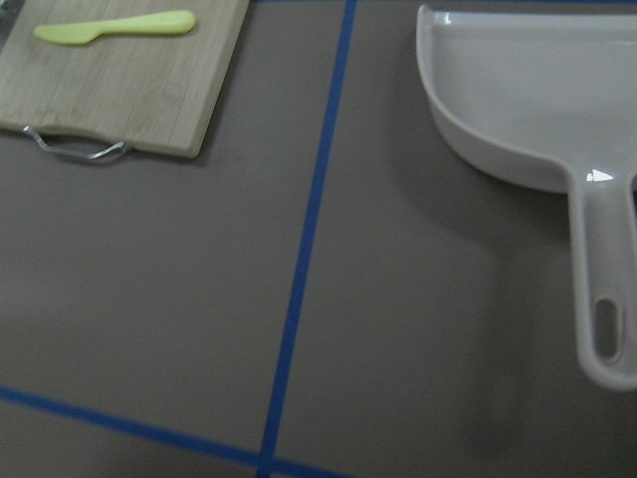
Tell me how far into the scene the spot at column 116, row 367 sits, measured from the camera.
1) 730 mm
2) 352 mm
2)
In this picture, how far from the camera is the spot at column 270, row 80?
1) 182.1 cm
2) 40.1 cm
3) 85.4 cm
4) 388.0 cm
2)
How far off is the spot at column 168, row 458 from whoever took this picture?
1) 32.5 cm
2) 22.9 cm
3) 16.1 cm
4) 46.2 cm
1)
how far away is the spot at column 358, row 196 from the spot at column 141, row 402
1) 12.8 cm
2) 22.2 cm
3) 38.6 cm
2)
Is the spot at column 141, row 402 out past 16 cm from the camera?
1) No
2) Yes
2)
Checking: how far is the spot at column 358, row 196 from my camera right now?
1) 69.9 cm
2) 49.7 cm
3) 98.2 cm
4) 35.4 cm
4)
